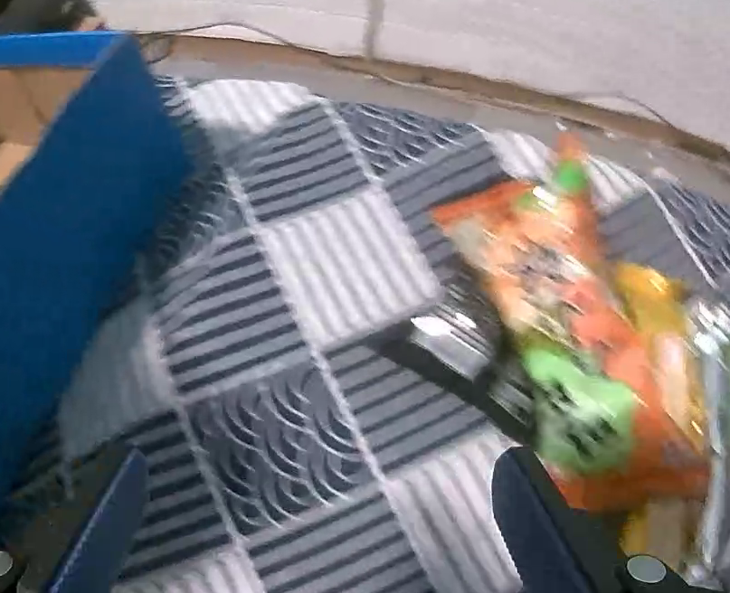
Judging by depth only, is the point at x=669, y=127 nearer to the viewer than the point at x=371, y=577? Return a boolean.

false

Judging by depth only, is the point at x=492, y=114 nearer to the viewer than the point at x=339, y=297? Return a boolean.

false

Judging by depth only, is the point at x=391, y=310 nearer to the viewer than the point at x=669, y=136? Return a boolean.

true

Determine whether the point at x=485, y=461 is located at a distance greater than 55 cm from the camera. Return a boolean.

false

